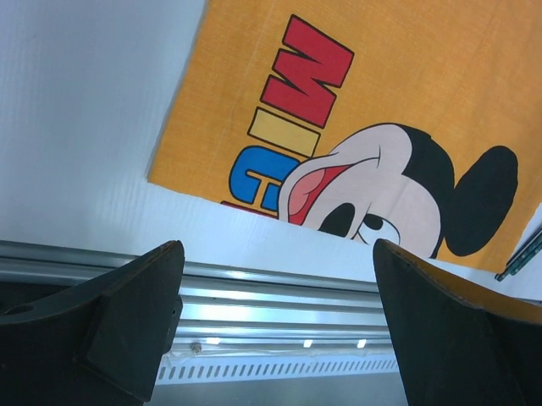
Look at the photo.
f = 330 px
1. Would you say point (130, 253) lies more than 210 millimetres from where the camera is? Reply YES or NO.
YES
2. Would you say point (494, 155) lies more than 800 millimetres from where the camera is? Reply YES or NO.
NO
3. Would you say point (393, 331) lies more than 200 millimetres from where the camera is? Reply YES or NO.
NO
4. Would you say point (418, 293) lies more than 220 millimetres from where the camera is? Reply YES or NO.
NO
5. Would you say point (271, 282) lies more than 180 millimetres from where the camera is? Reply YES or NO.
YES
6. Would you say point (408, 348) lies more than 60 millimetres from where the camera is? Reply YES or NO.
YES
